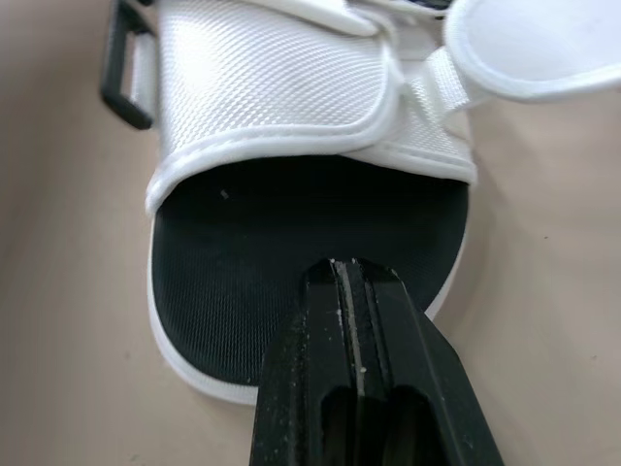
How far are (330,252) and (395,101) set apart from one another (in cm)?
4.4

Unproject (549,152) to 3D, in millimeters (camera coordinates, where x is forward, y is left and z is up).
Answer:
(146, -92, 32)

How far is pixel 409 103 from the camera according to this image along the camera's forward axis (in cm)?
10.6

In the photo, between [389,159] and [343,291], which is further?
[389,159]

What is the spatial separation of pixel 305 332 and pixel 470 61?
2.58 inches

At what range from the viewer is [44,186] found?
0.398ft

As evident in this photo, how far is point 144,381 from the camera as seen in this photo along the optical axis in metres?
0.09

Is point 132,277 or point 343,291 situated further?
point 132,277

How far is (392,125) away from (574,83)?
1.57 inches

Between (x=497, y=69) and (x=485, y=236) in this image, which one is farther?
(x=485, y=236)

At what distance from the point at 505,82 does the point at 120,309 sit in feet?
0.35

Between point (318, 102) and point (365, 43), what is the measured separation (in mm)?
26

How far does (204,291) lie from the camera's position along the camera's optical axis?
9.3cm

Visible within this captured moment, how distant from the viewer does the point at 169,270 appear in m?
0.10

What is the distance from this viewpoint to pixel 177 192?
0.327 feet

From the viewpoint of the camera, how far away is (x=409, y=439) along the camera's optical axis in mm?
53

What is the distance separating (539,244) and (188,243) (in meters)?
0.11

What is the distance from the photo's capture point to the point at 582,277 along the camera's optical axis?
0.12 m

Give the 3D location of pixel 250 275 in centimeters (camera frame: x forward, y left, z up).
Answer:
(9.6, 1.5, -1.0)

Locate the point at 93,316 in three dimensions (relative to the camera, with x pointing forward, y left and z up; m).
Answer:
(0.097, 0.056, -0.021)

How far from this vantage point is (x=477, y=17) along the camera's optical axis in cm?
8.3
